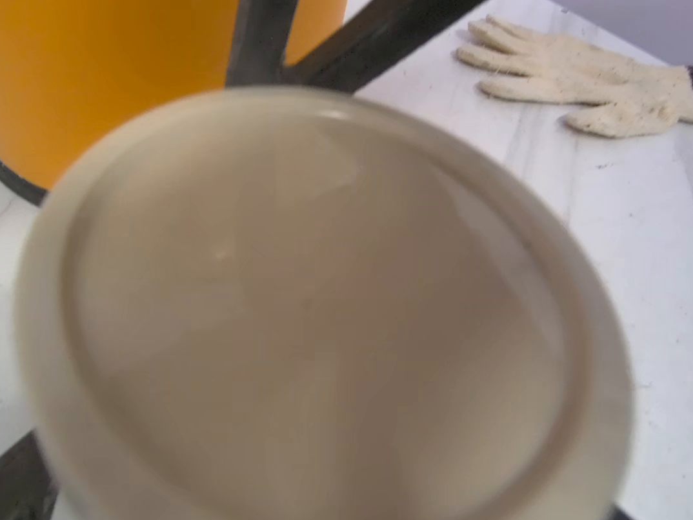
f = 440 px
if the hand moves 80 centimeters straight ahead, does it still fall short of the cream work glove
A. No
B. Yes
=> A
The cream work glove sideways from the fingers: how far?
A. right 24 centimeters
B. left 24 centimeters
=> A
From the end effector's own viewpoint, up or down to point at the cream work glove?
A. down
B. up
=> B
